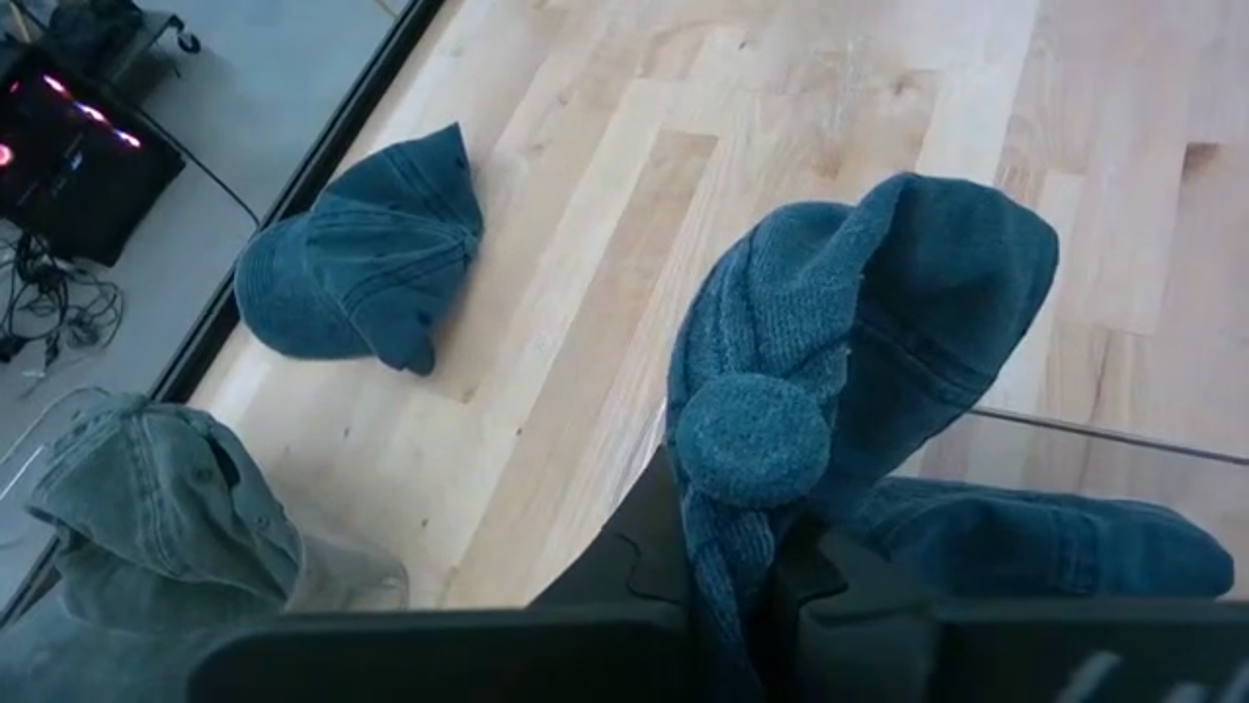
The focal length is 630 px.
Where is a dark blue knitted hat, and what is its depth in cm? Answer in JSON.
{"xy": [904, 280], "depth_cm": 12.5}
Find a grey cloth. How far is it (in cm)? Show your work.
Pixel: (176, 557)
Edges: (59, 546), (288, 594)
Size in pixels = √((288 − 59)² + (594 − 546)²) = 234 px
Physical size ≈ 11.6 cm
Depth = focal length × physical size / size in pixels = 630 × 11.6 / 234 = 31.2 cm
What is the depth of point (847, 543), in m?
0.069
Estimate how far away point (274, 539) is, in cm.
32.1
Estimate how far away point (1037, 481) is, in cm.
32.3
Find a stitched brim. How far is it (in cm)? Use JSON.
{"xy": [293, 315], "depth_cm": 47.2}
